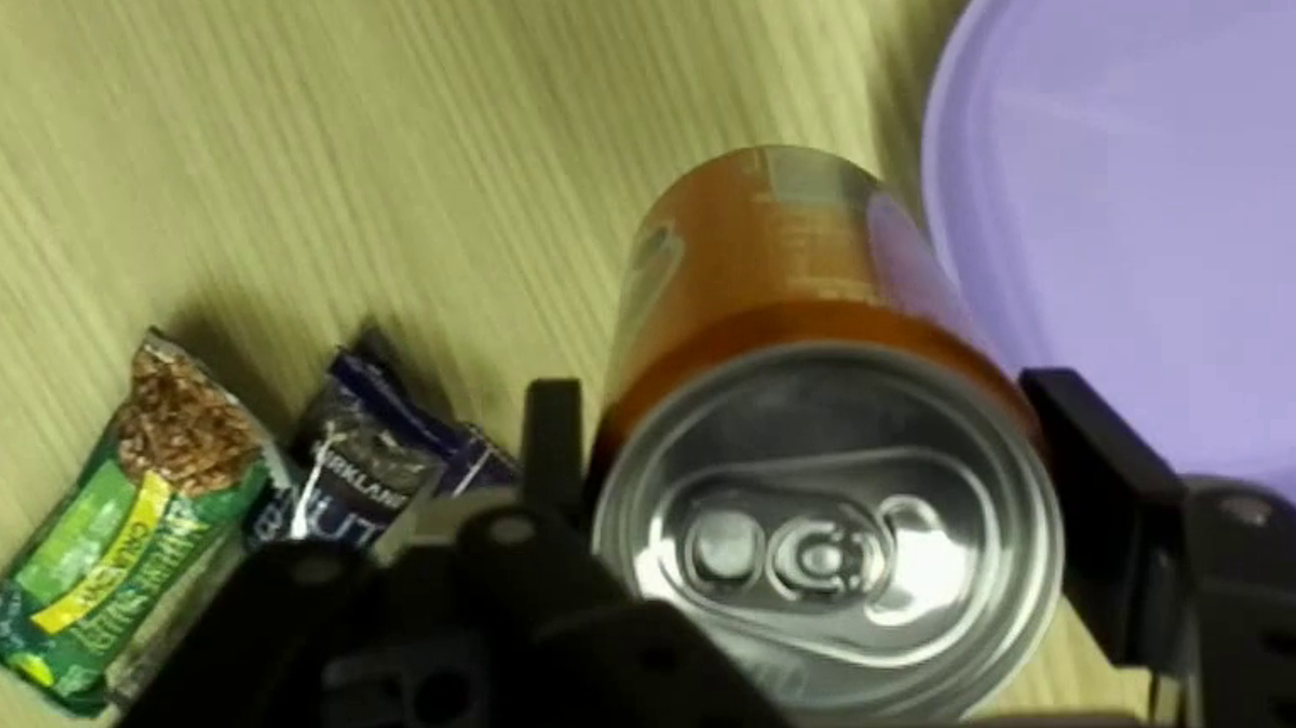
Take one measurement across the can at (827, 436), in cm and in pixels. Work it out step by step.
True size ≈ 5.2 cm
Edge pixels: (606, 396), (1047, 476)
Size in pixels = sqrt((1047 - 606)^2 + (476 - 396)^2) = 448 px
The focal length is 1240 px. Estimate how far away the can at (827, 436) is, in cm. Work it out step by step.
Distance from the camera = focal length * true size / size in pixels = 1240 * 5.2 / 448 = 14.4 cm
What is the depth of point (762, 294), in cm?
15.4
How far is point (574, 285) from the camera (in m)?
0.325
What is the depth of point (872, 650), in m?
0.148
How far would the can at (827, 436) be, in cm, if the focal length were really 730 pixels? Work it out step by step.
Distance from the camera = focal length * true size / size in pixels = 730 * 5.2 / 448 = 8.5 cm
